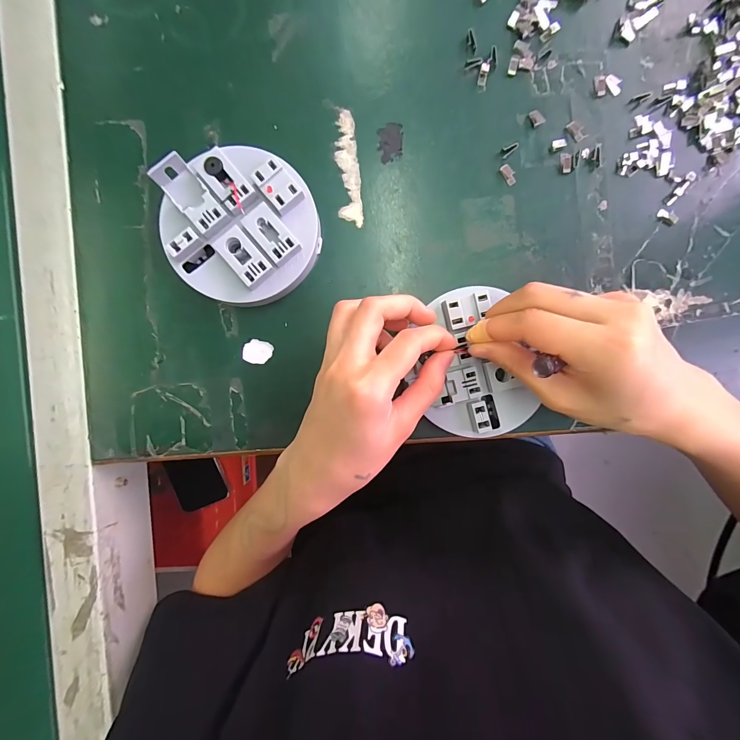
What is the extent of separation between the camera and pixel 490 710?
0.161 meters

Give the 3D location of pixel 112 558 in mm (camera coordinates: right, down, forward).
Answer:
(-195, 143, 255)

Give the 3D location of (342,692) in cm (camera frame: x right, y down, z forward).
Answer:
(-1.4, 16.3, 17.0)

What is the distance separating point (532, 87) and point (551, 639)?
361mm

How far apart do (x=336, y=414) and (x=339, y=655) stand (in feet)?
0.435

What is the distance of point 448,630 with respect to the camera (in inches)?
7.74

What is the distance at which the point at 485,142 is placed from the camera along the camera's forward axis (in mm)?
248

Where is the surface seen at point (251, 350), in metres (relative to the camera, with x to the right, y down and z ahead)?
(-0.086, -0.014, 0.245)

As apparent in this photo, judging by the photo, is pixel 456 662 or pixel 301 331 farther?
pixel 301 331

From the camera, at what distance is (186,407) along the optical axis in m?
0.241

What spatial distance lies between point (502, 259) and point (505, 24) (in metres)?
0.170

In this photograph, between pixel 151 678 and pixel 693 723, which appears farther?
pixel 151 678

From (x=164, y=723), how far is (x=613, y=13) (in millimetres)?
550

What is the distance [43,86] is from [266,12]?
0.164 m

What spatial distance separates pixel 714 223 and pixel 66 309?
0.473m

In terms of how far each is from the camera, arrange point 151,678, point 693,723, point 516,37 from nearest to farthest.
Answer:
point 693,723 < point 151,678 < point 516,37

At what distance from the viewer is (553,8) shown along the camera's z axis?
24.4cm

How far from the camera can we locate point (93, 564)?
242 millimetres

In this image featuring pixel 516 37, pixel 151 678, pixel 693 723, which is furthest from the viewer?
pixel 516 37

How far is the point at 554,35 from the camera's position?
24.6cm

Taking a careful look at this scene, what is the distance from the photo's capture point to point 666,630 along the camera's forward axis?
0.191m

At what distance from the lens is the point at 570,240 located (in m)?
0.248

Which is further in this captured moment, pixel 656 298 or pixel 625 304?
pixel 656 298
